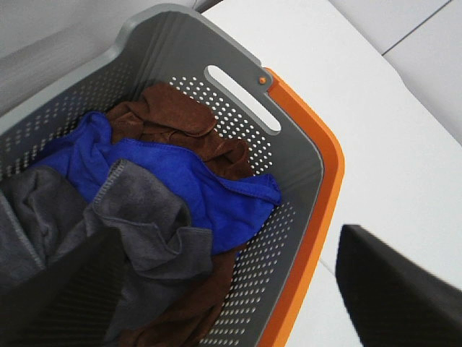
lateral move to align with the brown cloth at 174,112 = Left 6cm.
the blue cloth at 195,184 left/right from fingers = Left 4cm.
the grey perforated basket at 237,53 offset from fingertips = Right 1cm, up 4cm, forward 30cm.
